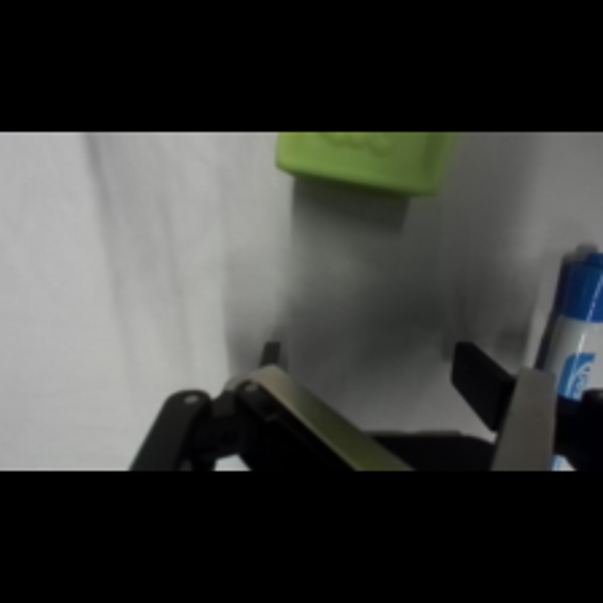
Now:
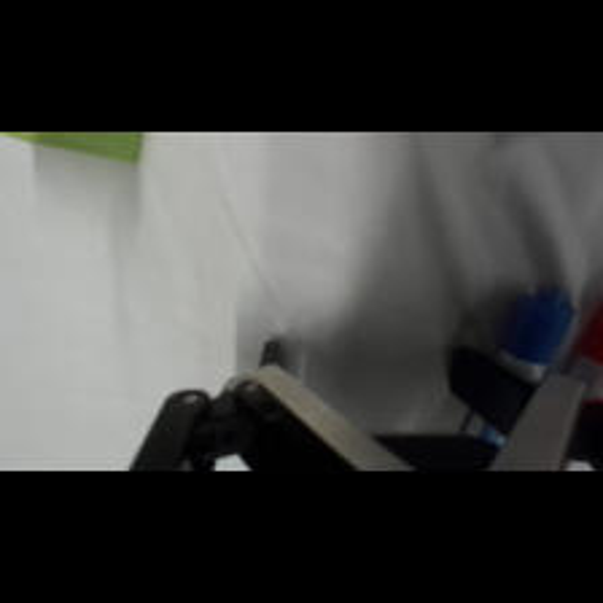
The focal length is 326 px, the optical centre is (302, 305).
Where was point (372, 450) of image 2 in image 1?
on the gripper
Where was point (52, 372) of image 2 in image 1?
hidden
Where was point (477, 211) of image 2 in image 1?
out of view
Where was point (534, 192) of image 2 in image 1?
out of view
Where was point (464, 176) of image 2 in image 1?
out of view
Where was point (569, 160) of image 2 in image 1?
out of view
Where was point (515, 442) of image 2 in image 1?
on the gripper
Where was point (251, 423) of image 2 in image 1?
on the gripper
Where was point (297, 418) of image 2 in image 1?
on the gripper
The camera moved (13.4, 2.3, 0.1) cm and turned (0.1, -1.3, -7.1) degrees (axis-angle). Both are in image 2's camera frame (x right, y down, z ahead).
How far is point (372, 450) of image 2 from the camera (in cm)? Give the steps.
In image 1: it moves with the camera, so can't triangulate
Depth ≈ 7.4 cm
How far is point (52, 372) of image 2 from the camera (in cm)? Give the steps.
In image 1: hidden, so can't triangulate
Depth ≈ 18.8 cm
